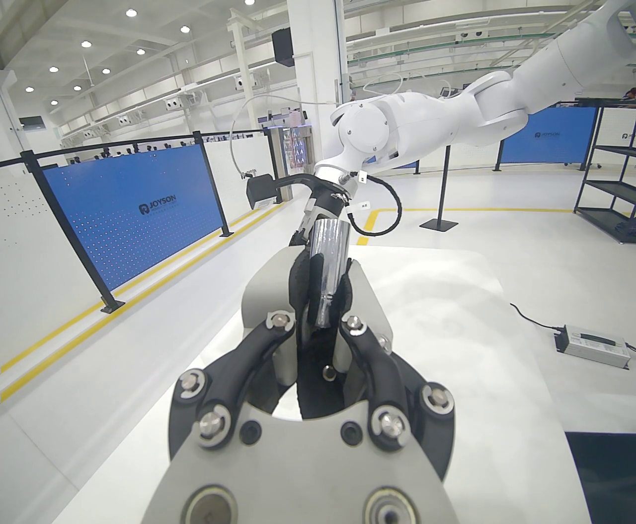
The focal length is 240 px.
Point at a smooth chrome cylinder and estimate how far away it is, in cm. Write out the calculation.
Position in the image: (330, 233)
Endpoints: (321, 327), (331, 219)
Size in pixels = sqrt((331 - 321)**2 + (327 - 219)**2) = 108 px
True size ~ 5.4 cm
Distance = focal length * true size / size in pixels = 240 * 5.4 / 108 = 12.0 cm
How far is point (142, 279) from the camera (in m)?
2.229
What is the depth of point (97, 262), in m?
1.765
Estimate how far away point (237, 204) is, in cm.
323.2
